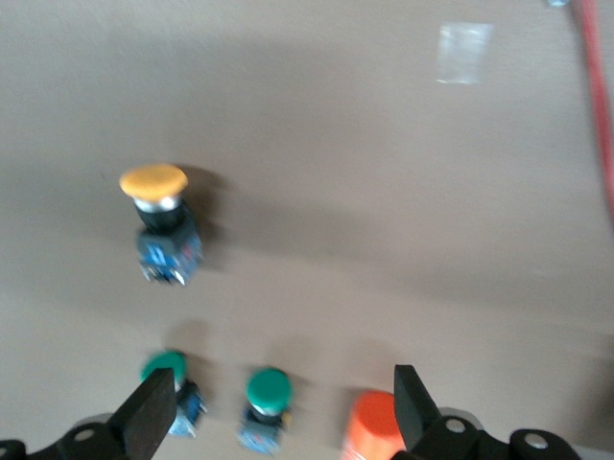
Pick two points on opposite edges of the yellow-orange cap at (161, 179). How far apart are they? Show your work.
Physical size ≈ 3.8 cm
Opposite edges: (124, 192), (183, 172)
Apparent size = √((183 − 124)² + (192 − 172)²) = 62 px
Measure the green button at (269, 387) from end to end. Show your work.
Physical size ≈ 3.7 cm
Opposite edges: (269, 368), (269, 414)
Apparent size = 414 − 368 = 46 px
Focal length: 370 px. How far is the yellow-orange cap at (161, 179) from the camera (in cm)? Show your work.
Distance from the camera = focal length × physical size / apparent size = 370 × 3.8 / 62 = 22.7 cm
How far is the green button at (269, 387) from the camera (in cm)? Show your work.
Distance from the camera = focal length × physical size / apparent size = 370 × 3.7 / 46 = 29.8 cm
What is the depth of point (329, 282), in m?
0.280
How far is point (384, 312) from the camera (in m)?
0.284
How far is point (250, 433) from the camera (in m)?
0.325
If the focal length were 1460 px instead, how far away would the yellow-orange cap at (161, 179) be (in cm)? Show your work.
Distance from the camera = focal length × physical size / apparent size = 1460 × 3.8 / 62 = 89.5 cm
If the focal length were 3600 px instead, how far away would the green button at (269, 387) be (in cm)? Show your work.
Distance from the camera = focal length × physical size / apparent size = 3600 × 3.7 / 46 = 289.6 cm
